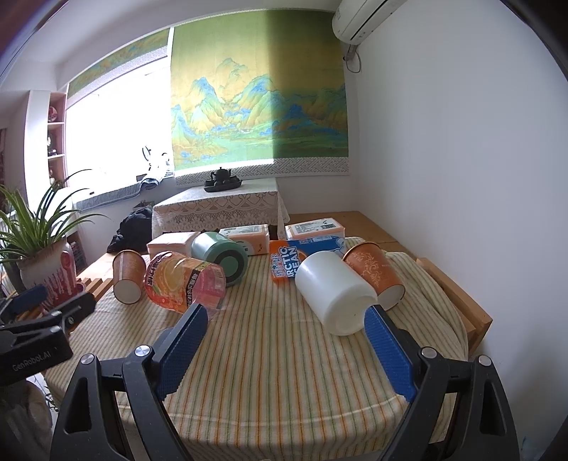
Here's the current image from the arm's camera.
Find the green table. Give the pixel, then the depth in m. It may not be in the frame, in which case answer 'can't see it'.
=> can't see it
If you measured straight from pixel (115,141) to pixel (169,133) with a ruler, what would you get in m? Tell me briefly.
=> About 0.752 metres, straight-line.
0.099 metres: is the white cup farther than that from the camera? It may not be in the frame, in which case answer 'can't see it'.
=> yes
